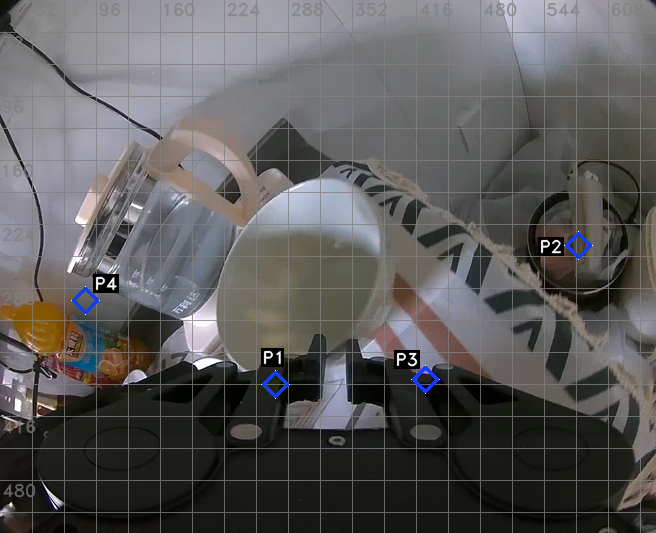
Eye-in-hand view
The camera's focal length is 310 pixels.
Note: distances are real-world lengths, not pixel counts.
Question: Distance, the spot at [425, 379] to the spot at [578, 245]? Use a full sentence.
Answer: Between the spot at [425, 379] and the spot at [578, 245], the distance is 21.2 inches.

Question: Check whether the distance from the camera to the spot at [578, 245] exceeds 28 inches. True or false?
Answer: false

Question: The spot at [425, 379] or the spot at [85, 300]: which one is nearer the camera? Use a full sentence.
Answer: Between the spot at [425, 379] and the spot at [85, 300], the one closer to the camera is the spot at [425, 379].

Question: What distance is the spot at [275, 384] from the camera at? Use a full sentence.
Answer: The camera is separated from the spot at [275, 384] by 3.0 inches.

